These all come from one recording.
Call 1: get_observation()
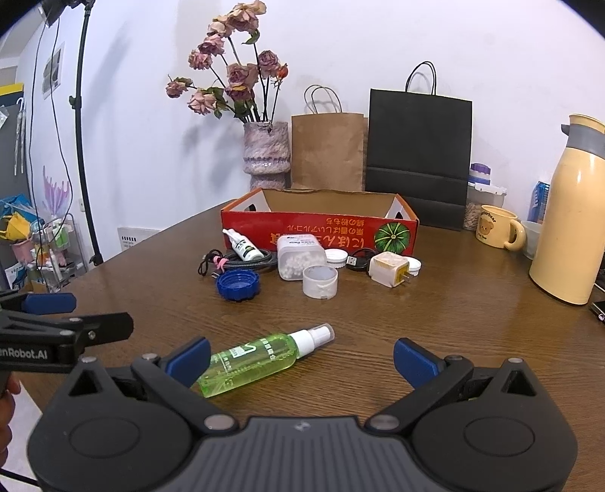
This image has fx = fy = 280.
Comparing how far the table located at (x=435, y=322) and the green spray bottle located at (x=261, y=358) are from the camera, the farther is the table.
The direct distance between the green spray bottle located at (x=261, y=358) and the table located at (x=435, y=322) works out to 8.1 inches.
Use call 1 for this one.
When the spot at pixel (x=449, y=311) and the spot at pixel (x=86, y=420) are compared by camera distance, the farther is the spot at pixel (x=449, y=311).
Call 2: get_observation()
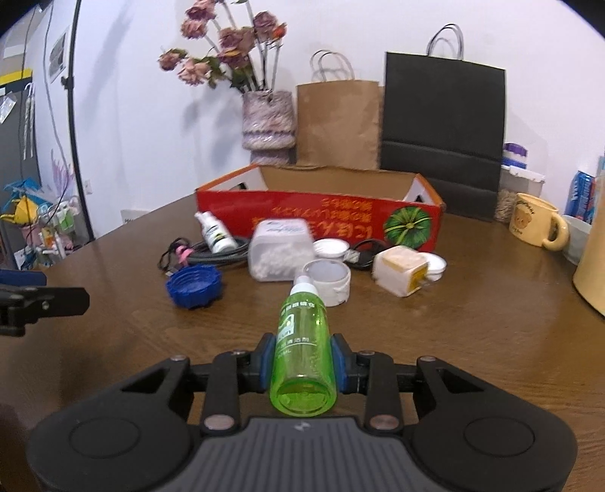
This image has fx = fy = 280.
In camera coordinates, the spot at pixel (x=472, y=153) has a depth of 17.2 inches.
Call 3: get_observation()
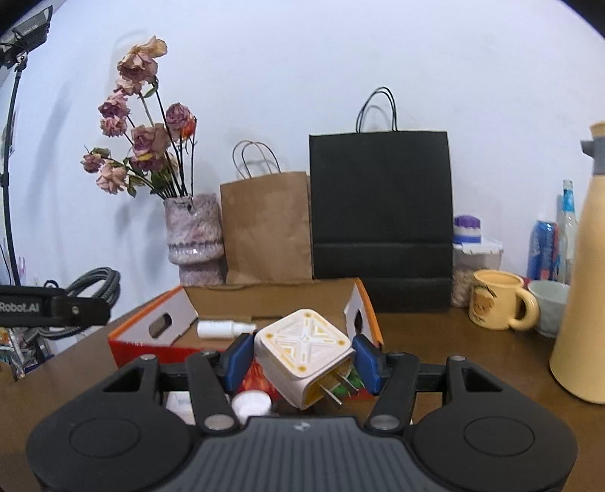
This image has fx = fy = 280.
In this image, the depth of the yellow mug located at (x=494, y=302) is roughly 14.5 inches.
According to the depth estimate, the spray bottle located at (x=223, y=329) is 16.5 inches from the camera.
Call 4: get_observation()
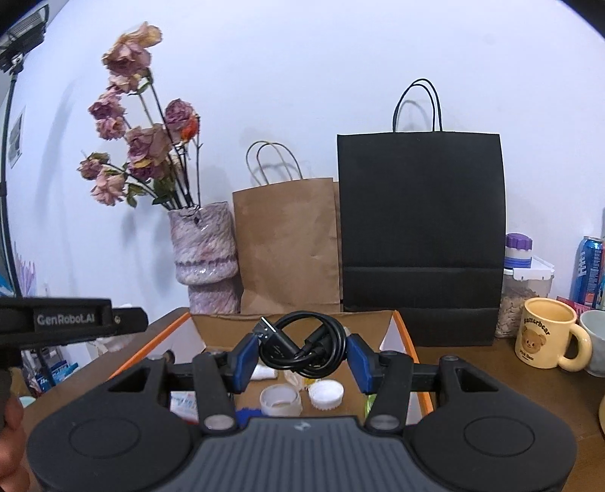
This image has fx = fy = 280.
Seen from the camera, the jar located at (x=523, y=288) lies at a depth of 13.5 inches.
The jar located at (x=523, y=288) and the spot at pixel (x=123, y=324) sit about 19.5 inches from each other.
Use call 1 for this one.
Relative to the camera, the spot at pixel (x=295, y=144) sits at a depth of 28.7 inches.
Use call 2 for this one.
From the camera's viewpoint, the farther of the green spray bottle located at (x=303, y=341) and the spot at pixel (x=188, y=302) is the spot at pixel (x=188, y=302).
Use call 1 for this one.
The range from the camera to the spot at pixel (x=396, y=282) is 14.5 inches.
